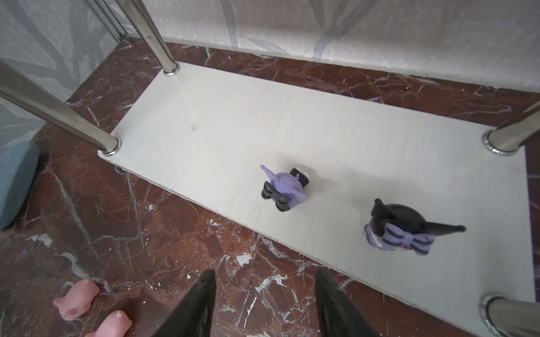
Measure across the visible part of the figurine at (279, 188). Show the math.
Physical size ≈ 3.8 cm
Edge pixels: (263, 188), (303, 188)
Size in pixels = 303 - 263 = 40 px
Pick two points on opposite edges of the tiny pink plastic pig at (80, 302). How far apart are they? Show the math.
Physical size ≈ 3.4 cm
Edge pixels: (70, 289), (86, 310)
Size in pixels = √((86 - 70)² + (310 - 289)²) = 26 px
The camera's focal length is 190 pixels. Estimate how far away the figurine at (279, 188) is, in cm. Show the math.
Distance = focal length × physical size / size in pixels = 190 × 3.8 / 40 = 18.1 cm
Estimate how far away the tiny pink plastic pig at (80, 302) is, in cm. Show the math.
Distance = focal length × physical size / size in pixels = 190 × 3.4 / 26 = 24.8 cm
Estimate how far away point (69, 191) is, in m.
0.349
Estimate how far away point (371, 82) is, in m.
0.343
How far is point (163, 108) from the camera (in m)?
0.304
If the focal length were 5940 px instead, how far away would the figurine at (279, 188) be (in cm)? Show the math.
Distance = focal length × physical size / size in pixels = 5940 × 3.8 / 40 = 564.3 cm
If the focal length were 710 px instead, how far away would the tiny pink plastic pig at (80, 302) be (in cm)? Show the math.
Distance = focal length × physical size / size in pixels = 710 × 3.4 / 26 = 92.8 cm
